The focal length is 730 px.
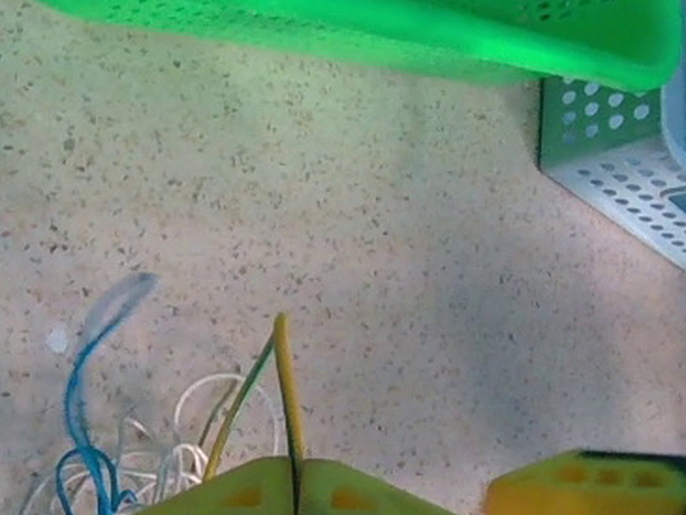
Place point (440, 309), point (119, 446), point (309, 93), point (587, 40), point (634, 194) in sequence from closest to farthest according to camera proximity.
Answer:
point (119, 446), point (309, 93), point (440, 309), point (587, 40), point (634, 194)

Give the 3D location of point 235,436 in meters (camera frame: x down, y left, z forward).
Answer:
(0.070, 0.042, 0.284)

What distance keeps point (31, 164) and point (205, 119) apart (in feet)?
0.26

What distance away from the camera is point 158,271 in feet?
0.90

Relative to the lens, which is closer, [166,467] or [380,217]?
[166,467]

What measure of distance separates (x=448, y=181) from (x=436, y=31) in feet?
0.51

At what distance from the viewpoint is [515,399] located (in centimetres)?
40.6

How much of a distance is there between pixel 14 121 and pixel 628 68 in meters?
0.27

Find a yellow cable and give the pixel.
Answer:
[284, 382]

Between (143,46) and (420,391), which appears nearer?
(143,46)

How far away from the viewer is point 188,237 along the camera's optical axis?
28.6cm

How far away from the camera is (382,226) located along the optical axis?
0.36 metres

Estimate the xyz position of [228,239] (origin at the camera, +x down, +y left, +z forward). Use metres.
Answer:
(-0.007, 0.047, 0.299)

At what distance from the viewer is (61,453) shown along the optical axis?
0.24m

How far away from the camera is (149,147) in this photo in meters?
0.28

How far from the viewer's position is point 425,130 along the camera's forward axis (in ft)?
1.30

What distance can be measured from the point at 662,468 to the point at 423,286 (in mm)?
151

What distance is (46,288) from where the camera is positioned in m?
0.24
